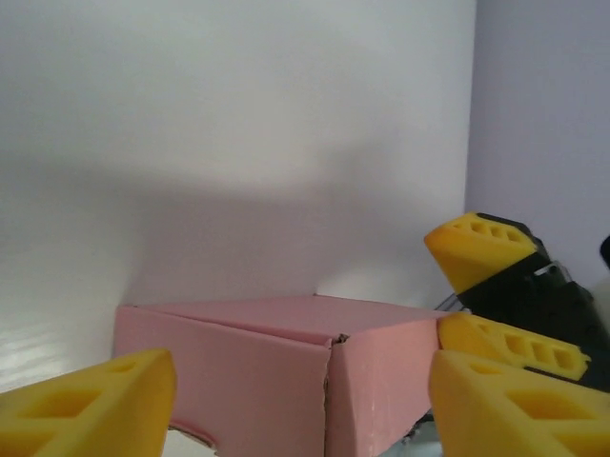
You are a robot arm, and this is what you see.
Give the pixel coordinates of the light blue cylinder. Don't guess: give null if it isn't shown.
null
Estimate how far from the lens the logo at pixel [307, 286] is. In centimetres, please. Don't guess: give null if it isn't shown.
null
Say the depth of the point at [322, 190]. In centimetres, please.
roughly 27.4 centimeters
